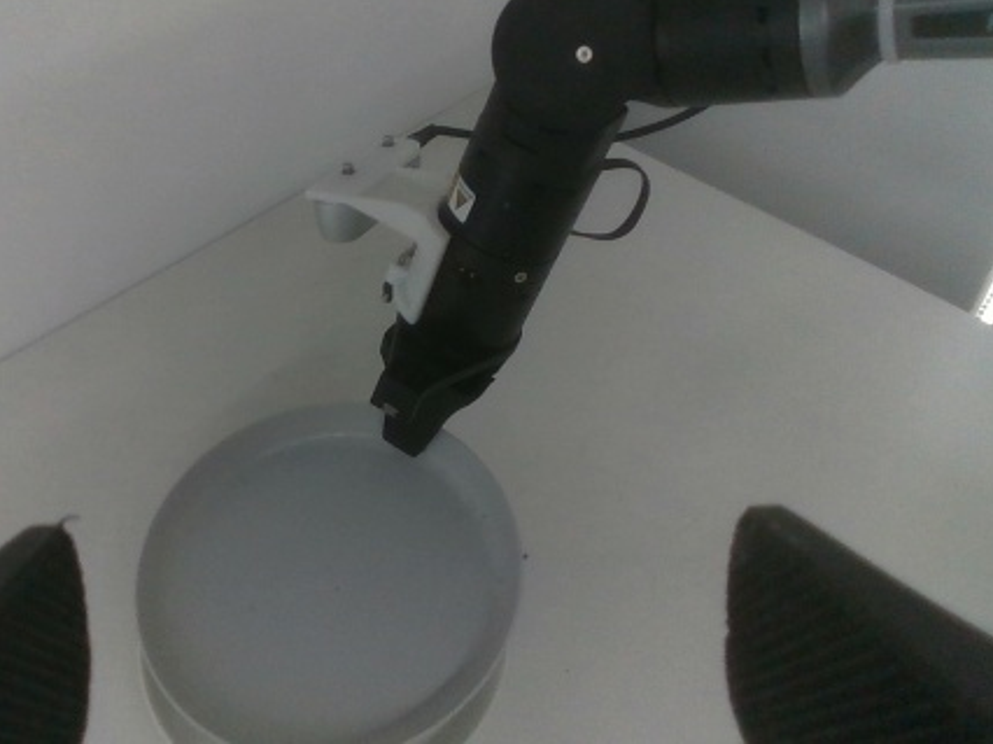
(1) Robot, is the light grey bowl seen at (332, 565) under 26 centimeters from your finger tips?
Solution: nope
